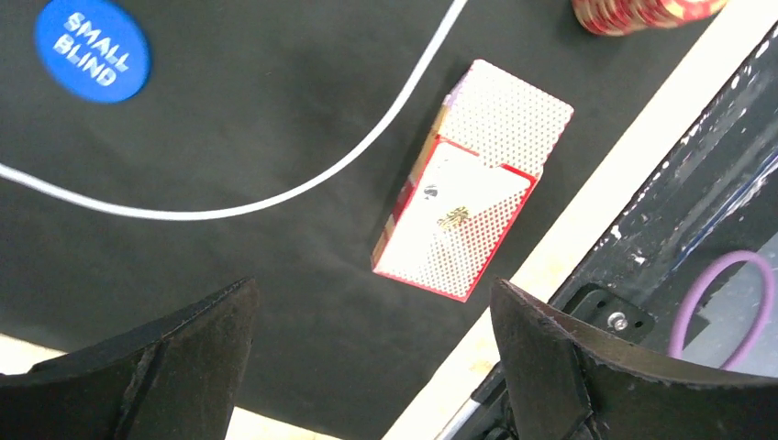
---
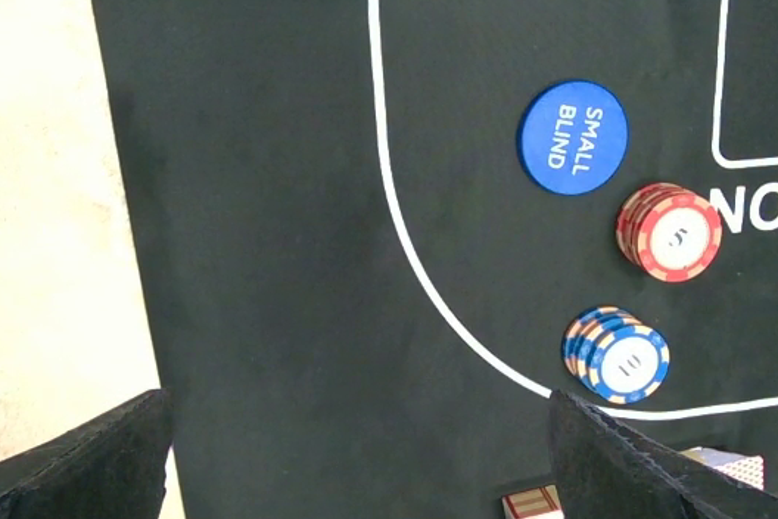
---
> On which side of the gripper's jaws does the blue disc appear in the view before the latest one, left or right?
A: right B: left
B
